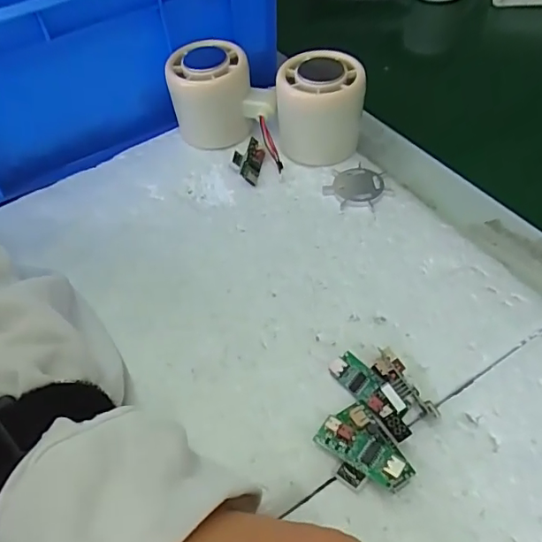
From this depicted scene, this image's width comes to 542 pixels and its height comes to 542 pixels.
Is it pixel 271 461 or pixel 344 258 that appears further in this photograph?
pixel 344 258

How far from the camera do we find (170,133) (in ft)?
1.247

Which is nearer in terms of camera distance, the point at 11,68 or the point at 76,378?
the point at 76,378

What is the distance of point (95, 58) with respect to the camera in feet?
1.052

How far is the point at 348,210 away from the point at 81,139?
0.197 m

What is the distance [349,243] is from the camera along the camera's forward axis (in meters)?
0.304

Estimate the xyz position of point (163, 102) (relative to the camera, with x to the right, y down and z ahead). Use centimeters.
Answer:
(-7.7, -12.0, 36.1)

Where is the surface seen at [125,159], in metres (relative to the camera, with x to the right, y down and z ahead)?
(-0.105, -0.081, 0.366)

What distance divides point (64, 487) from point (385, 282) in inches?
7.55

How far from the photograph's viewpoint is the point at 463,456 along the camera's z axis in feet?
0.748

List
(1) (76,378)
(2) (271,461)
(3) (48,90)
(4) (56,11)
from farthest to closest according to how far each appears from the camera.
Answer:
(3) (48,90), (4) (56,11), (2) (271,461), (1) (76,378)

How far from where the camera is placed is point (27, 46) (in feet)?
0.970

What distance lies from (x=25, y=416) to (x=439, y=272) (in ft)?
0.708

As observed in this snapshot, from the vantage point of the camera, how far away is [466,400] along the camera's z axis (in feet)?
0.800

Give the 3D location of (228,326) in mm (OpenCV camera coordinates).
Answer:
(-23, 30, 275)

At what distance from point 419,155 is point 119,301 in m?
0.224

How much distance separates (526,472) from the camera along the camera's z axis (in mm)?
222

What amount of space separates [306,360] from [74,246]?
168 millimetres

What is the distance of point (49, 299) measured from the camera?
0.712ft

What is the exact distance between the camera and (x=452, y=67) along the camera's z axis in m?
0.546

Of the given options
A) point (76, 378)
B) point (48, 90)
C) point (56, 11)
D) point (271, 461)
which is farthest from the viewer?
point (48, 90)

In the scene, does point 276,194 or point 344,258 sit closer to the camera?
point 344,258

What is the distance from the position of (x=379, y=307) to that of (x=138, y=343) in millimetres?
130
